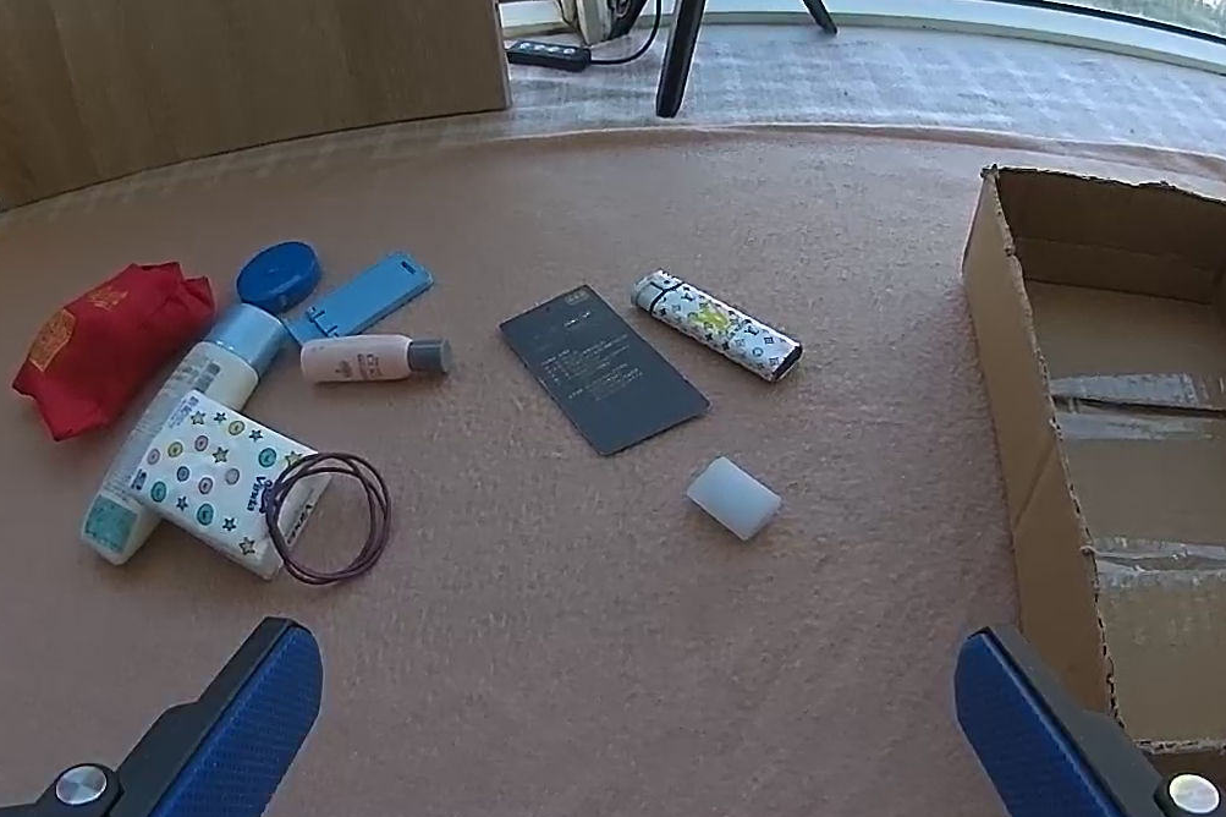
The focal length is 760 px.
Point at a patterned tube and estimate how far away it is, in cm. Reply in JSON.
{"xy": [715, 324], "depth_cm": 33.1}
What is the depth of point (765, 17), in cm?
55.8
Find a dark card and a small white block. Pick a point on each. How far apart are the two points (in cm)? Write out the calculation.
Dark card: at (606, 379), depth ≈ 32.8 cm
Small white block: at (723, 489), depth ≈ 27.7 cm
Difference across the image ≈ 6.2 cm
Depth difference = 32.8 - 27.7 = 5.1 cm
Distance = √(difference across the image² + depth difference²) = √(6.2² + 5.1²) = 8.0 cm
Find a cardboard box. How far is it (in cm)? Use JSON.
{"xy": [1225, 577], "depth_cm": 23.2}
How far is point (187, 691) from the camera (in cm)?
24.6
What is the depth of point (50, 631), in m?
0.263
